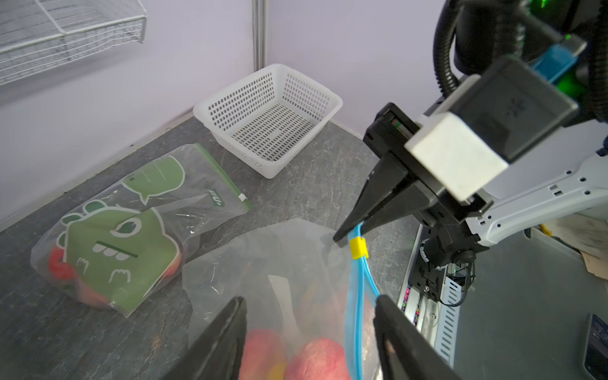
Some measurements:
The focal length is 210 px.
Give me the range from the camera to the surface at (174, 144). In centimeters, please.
57.6 cm
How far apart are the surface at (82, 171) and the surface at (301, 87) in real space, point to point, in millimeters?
600 mm
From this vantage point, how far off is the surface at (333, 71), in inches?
27.7 in
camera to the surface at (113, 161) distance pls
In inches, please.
20.4 in
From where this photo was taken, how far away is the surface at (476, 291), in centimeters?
50.0 cm
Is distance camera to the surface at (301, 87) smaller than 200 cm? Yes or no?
yes
